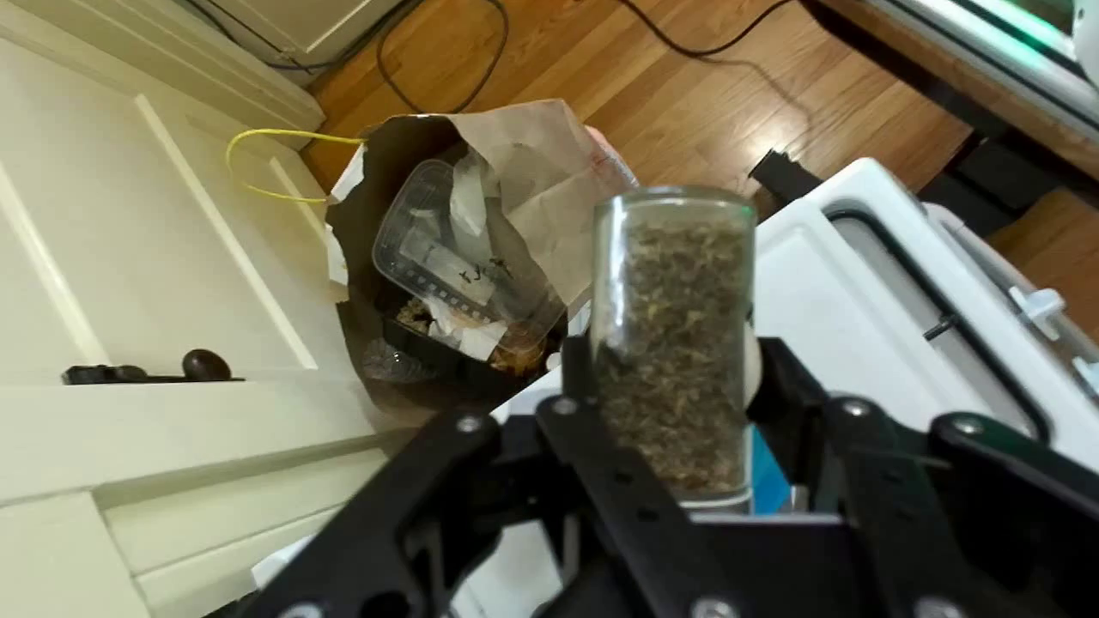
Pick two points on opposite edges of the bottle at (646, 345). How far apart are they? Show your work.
Real size: about 3.7 cm
Endpoints: (589, 344), (743, 348)
Size in the image = sqrt((743 - 589)^2 + (348 - 344)^2) = 154 px
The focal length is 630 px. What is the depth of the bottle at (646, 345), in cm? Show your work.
Distance = focal length * real size / size in the image = 630 * 3.7 / 154 = 15.1 cm
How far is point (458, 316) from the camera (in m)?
0.74
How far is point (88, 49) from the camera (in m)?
1.15
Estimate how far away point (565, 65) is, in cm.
149.8
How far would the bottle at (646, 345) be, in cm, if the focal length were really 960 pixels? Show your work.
Distance = focal length * real size / size in the image = 960 * 3.7 / 154 = 23.1 cm
